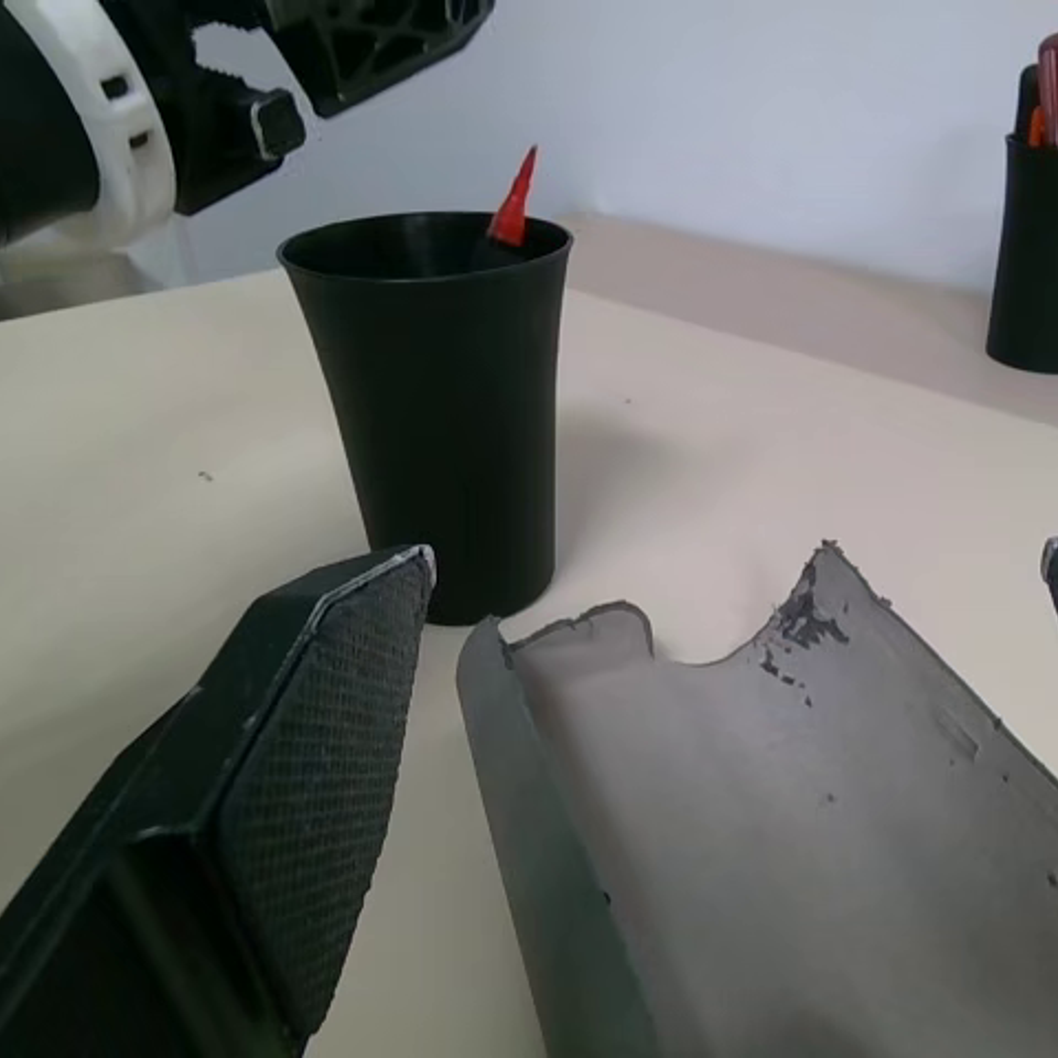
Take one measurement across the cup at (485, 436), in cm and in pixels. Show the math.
Real size ≈ 13.0 cm
Edges: (413, 212), (537, 598)
Apparent size = √((537 - 413)² + (598 - 212)²) = 405 px
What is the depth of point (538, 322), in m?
0.243
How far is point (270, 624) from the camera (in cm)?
7.1
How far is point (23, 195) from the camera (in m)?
0.153
